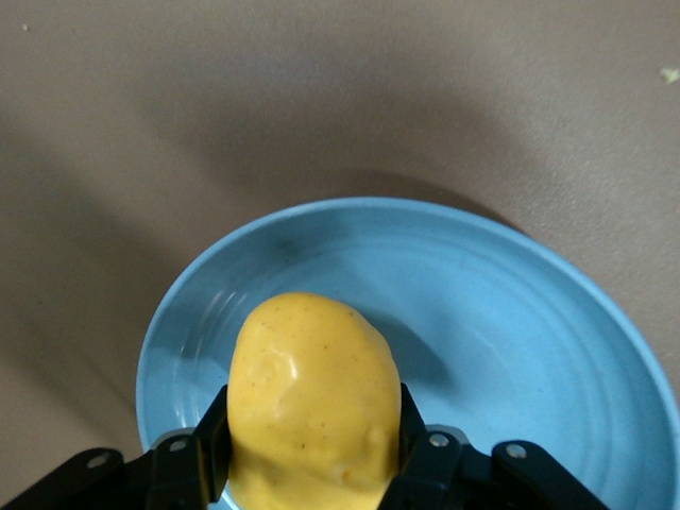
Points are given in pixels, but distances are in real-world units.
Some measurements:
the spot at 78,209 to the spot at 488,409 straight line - 188 mm
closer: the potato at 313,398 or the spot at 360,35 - the potato at 313,398
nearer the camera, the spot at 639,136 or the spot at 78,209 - the spot at 639,136
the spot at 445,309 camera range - 145 mm
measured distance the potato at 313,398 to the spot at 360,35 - 116 mm
